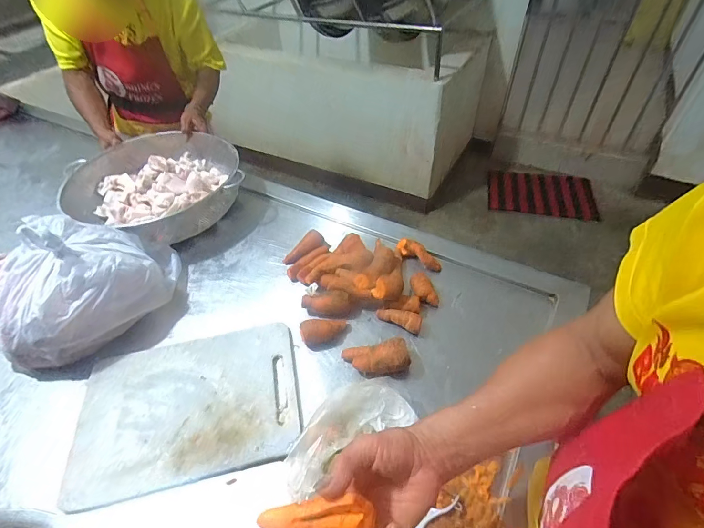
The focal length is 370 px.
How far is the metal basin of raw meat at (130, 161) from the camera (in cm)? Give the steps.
Edge pixels: (59, 188), (239, 187)
Real span ≈ 45.9 cm
Apparent span = √((239 − 59)² + (188 − 187)²) = 180 px
Depth = focal length × real span / apparent span = 370 × 45.9 / 180 = 94.3 cm
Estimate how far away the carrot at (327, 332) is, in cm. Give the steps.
Edge pixels: (299, 330), (347, 330)
Real span ≈ 9.0 cm
Apparent span = 347 − 299 = 48 px
Depth = focal length × real span / apparent span = 370 × 9.0 / 48 = 69.4 cm
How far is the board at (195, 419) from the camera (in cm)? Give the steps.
Edge pixels: (70, 449), (298, 392)
Real span ≈ 38.8 cm
Apparent span = √((298 − 70)² + (449 − 392)²) = 235 px
Depth = focal length × real span / apparent span = 370 × 38.8 / 235 = 61.1 cm
